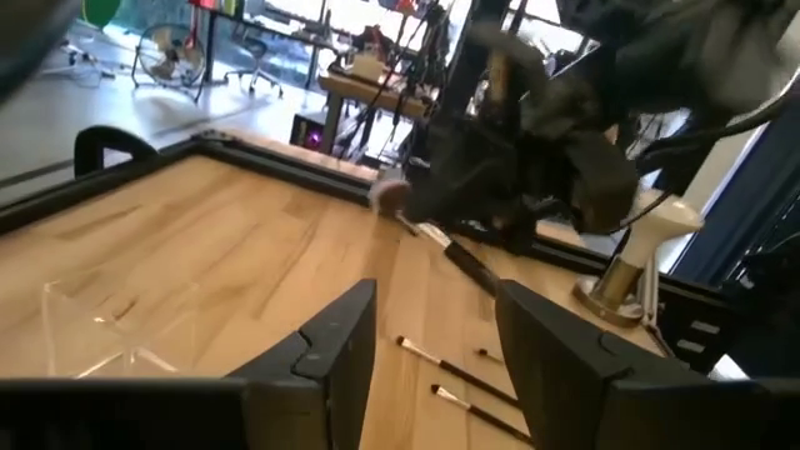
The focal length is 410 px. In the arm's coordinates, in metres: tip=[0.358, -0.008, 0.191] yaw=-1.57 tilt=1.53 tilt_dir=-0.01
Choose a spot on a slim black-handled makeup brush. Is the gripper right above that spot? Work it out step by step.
Slim black-handled makeup brush: at (438, 389)
Going straight down, the gripper lands: below the picture
Offset right in the picture ~ 0.069 m
Offset up in the picture ~ 0.182 m
Picture right, in the arm's axes = (cos(yaw), sin(yaw)) = (cos(-1.57), sin(-1.57)) = (0.001, -1.000)
Picture up, in the arm's axes = (-sin(yaw), cos(yaw)) = (1.000, 0.001)
Move = offset right * picture right + offset up * picture up = 0.069 * (0.001, -1.000) + 0.182 * (1.000, 0.001) = (0.182, -0.069) m
Target = tip + move = (0.358, -0.008) + (0.182, -0.069) = (0.540, -0.077) m
Distance to move = sqrt(0.182**2 + (-0.069)**2) = 0.195 m
Lined up (within 0.02 m)? 0.195 >= 0.02, so no
